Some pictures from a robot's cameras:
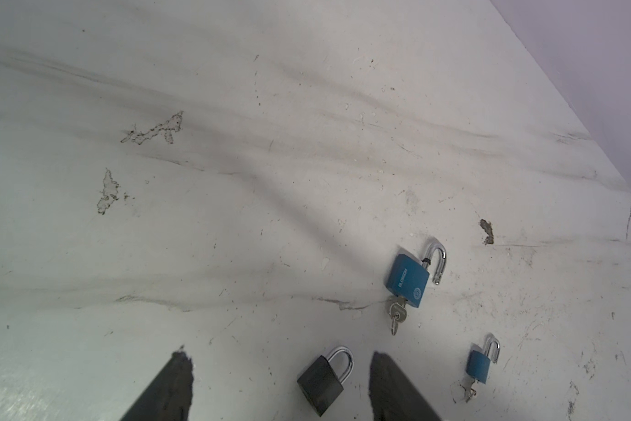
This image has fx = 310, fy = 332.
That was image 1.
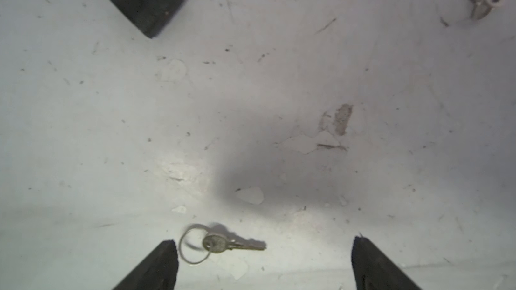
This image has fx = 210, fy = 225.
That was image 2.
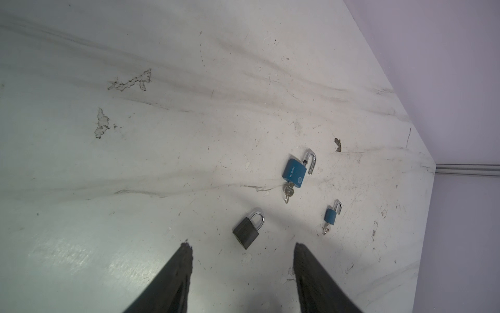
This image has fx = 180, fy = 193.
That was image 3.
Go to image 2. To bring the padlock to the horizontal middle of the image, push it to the right.
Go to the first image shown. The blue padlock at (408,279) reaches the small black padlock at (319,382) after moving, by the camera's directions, 0.090 metres left, 0.065 metres down and 0.047 metres back.
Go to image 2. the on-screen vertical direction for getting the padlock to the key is down
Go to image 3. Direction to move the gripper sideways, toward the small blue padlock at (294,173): right.
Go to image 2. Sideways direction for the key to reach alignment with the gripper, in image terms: right.
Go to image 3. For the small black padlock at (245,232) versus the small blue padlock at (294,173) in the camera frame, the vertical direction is down.
